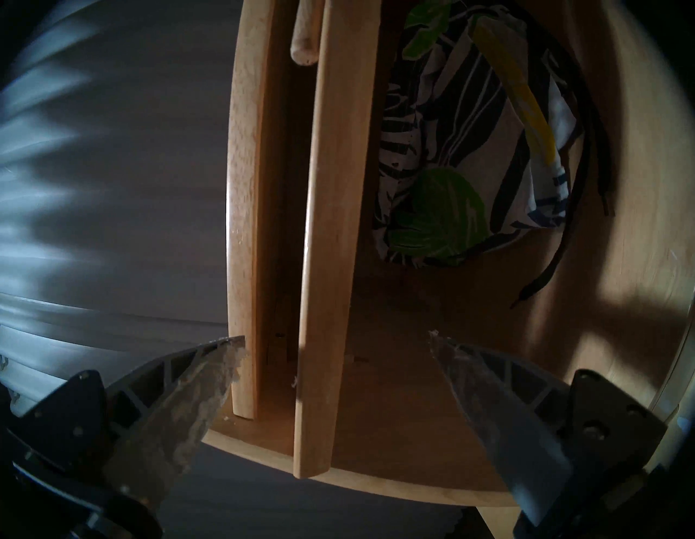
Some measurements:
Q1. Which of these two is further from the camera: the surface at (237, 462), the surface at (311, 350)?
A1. the surface at (237, 462)

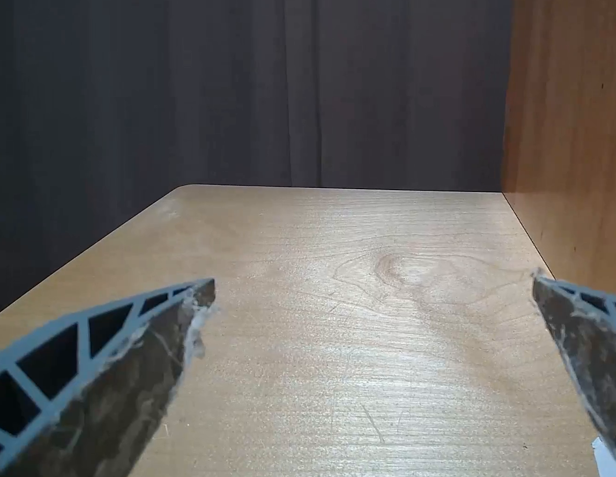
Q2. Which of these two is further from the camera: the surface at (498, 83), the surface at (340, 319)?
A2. the surface at (498, 83)

